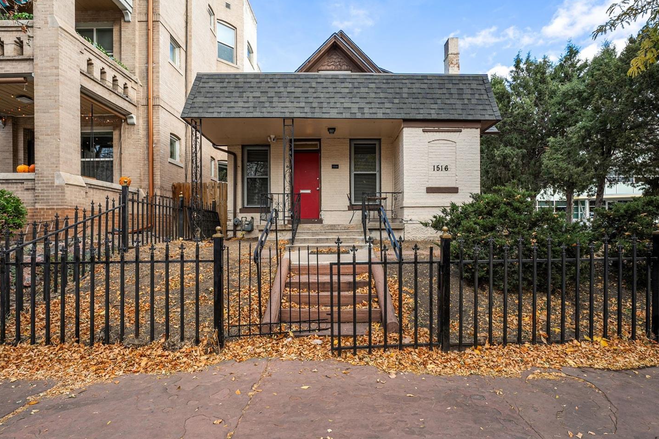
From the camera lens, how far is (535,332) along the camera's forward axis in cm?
400

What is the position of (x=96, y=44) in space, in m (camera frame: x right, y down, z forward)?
(-8.51, -6.41, 13.24)

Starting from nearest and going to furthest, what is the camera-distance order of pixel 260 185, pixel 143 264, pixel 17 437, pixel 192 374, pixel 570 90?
pixel 17 437
pixel 192 374
pixel 143 264
pixel 260 185
pixel 570 90

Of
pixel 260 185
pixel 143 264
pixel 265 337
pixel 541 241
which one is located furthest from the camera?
pixel 260 185

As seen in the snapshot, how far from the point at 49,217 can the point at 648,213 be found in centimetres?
1283

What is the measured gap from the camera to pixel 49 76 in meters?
9.41

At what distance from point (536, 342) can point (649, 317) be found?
187 centimetres

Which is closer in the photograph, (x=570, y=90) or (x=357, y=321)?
(x=357, y=321)

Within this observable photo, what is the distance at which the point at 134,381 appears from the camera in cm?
343

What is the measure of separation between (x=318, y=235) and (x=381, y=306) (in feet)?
16.8

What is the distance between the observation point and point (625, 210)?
6.07m

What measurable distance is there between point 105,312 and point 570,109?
2267cm

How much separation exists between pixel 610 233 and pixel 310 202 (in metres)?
8.52

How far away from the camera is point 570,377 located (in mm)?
3401

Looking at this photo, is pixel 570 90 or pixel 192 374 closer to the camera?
pixel 192 374

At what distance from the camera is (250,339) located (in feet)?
14.0

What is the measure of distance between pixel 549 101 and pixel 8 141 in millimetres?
25232

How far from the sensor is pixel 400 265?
4.03 m

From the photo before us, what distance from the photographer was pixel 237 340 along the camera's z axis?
424 centimetres

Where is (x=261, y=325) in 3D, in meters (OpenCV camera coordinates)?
(-0.85, 1.33, 4.38)

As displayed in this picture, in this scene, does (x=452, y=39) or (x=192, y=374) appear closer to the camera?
(x=192, y=374)

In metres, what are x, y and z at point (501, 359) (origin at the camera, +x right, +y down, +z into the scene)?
(1.90, 1.54, 3.75)

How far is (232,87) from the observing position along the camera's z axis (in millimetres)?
10831
